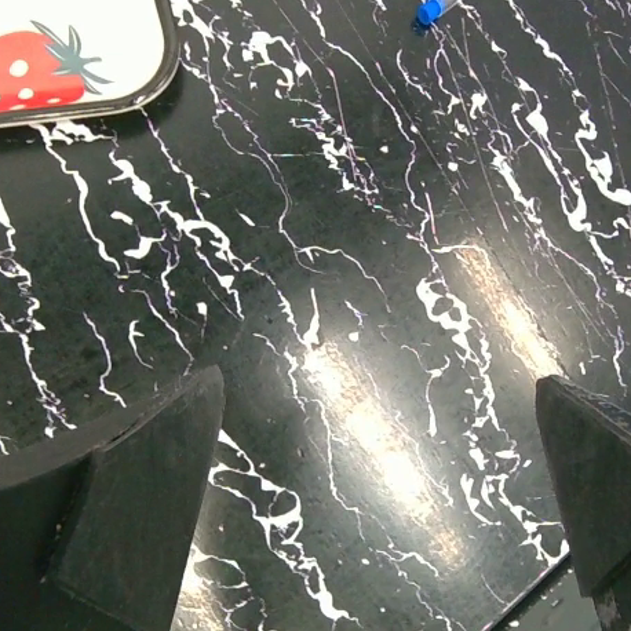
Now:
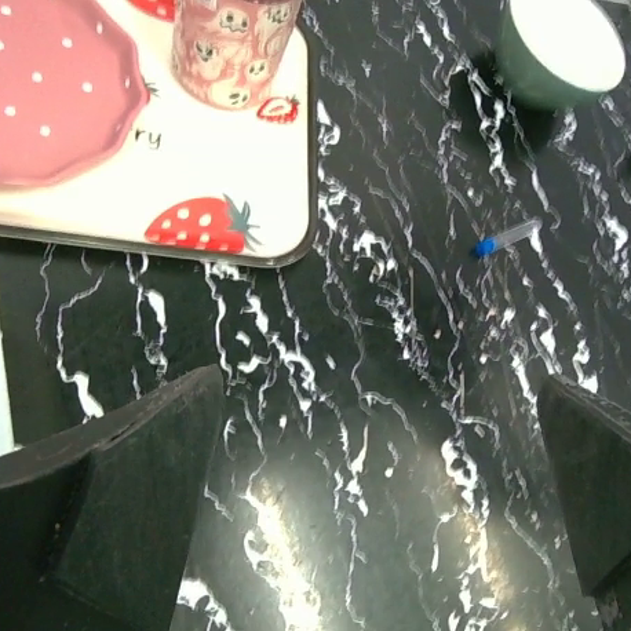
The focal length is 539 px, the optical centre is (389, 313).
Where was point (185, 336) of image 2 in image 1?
[43, 233]
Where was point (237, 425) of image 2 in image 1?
[144, 324]
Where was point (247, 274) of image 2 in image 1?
[104, 129]
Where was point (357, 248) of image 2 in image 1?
[249, 56]
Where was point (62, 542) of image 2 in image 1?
on the gripper
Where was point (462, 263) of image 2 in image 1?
[402, 42]
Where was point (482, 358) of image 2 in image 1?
[452, 165]
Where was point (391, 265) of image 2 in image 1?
[303, 67]
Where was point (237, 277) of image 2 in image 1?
[91, 136]
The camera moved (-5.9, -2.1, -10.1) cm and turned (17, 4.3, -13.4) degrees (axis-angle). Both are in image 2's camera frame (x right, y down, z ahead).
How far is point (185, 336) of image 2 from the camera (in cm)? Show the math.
In image 1: (43, 233)
Lens distortion: small
Without the rotation = (43, 233) rotated by (-17, -4.3, 13.4) degrees = (2, 307)
Parallax in x = 2 - 185 = -183 px
Pixels from centre = 2 - 389 = -387 px
Depth = (focal length * move right - pixels from centre * move ahead) / parallax = (539 * (-5.9) - (-387) * (-10.1)) / (-183) = (-3180.1 - 3908.7) / (-183) = -7088.8 / (-183) = 38.7 cm
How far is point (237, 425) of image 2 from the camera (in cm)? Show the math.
In image 1: (144, 324)
Lens distortion: small
Without the rotation = (144, 324) rotated by (-17, -4.3, 13.4) degrees = (69, 424)
Parallax in x = 69 - 237 = -168 px
Pixels from centre = 69 - 389 = -320 px
Depth = (focal length * move right - pixels from centre * move ahead) / parallax = (539 * (-5.9) - (-320) * (-10.1)) / (-168) = (-3180.1 - 3232) / (-168) = -6412.1 / (-168) = 38.2 cm
